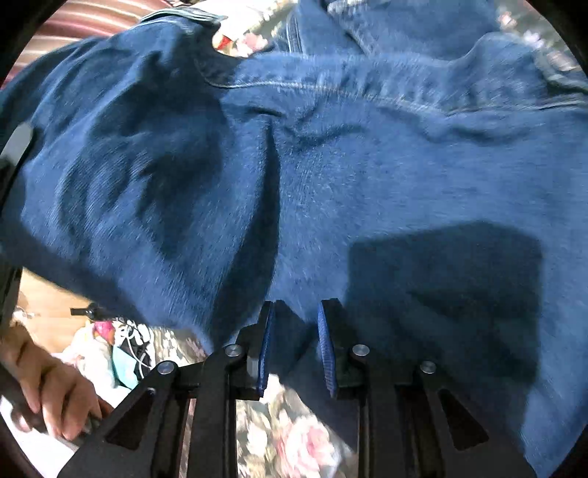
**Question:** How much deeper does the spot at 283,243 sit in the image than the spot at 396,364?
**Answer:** 67 millimetres

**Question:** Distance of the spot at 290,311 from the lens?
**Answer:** 123 millimetres

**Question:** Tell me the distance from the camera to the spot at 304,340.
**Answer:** 117 millimetres

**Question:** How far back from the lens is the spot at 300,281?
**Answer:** 127 millimetres

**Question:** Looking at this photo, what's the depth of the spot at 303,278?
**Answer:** 127 millimetres

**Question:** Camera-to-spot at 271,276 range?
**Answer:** 132 millimetres

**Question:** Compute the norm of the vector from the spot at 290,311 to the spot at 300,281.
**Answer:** 18 millimetres

